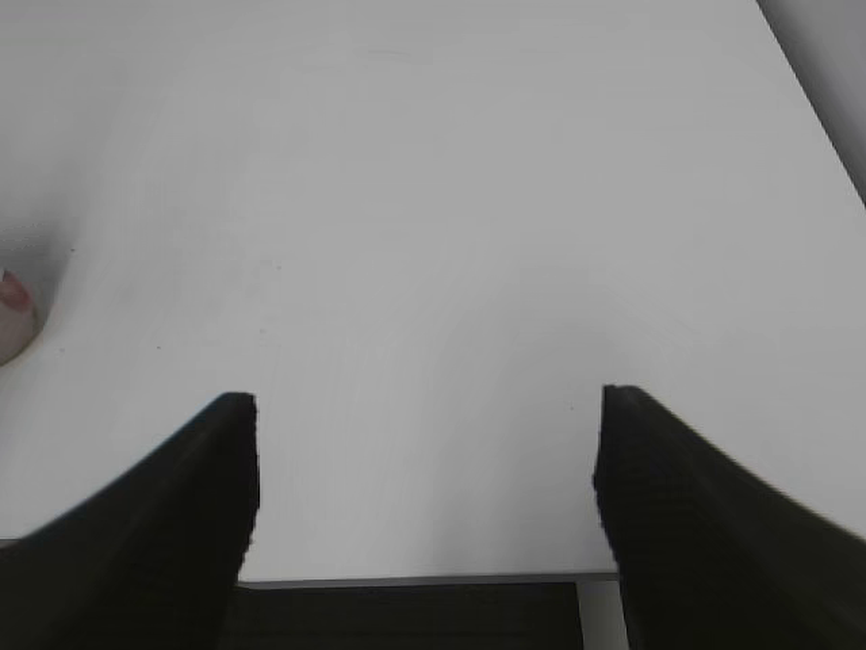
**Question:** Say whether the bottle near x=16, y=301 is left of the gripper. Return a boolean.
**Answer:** true

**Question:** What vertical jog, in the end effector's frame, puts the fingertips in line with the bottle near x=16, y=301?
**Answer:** 0.099 m down

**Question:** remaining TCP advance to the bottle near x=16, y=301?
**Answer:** around 0.284 m

